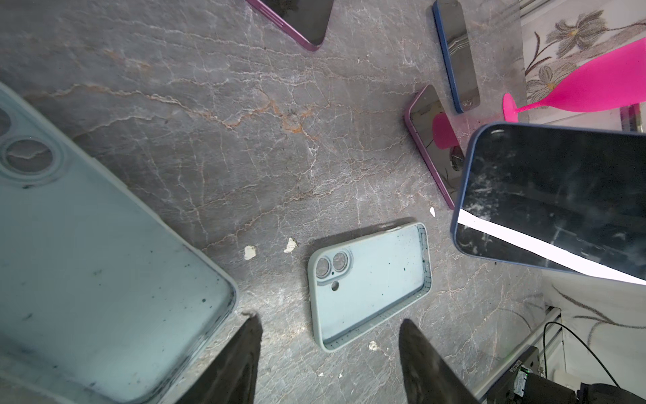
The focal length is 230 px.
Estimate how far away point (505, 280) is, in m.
0.39
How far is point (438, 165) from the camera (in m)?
0.28
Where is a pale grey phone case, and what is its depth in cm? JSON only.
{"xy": [368, 275], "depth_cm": 20.8}
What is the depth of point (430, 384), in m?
0.06
